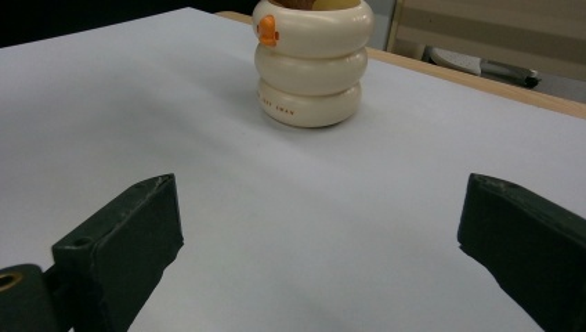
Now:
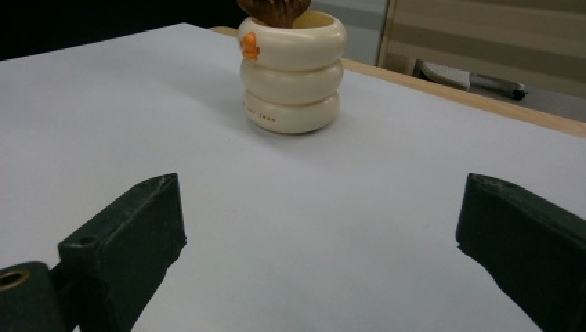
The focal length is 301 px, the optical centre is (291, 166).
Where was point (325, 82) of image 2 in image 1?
[348, 71]
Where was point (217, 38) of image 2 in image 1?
[226, 23]
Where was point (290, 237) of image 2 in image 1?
[316, 244]
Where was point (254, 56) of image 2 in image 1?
[273, 41]
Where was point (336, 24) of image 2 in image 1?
[362, 5]
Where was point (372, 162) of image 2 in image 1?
[399, 159]
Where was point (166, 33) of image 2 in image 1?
[170, 19]
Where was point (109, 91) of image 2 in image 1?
[113, 81]
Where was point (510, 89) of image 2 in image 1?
[522, 76]
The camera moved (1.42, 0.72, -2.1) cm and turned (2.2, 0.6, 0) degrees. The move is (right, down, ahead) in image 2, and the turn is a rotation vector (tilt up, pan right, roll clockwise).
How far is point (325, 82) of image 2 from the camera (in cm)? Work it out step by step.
In image 1: (348, 71)
Lens distortion: small
Without the rotation = (348, 71) rotated by (-2.2, -0.6, 0) degrees = (344, 84)
Shift in x = 344 - 325 = 19 px
Pixels from centre = 344 - 291 = 53 px
Depth = (focal length * move right - pixels from centre * move ahead) / shift = (301 * 1.42 - 53 * (-2.1)) / 19 = (427.42 - (-111.3)) / 19 = 538.72 / 19 = 28.4 cm
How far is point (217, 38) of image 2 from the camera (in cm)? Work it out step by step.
In image 1: (226, 23)
Lens distortion: small
Without the rotation = (226, 23) rotated by (-2.2, -0.6, 0) degrees = (224, 37)
Shift in x = 224 - 217 = 7 px, too small to triangulate
Estimated depth ~ 55.4 cm
